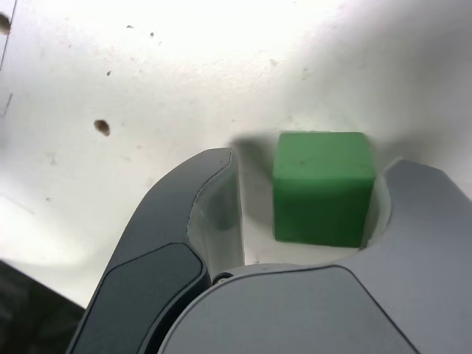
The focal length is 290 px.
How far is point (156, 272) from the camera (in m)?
0.069
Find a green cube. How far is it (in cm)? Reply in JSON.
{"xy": [323, 169], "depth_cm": 11.3}
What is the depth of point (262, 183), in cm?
16.8
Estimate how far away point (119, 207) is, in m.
0.206
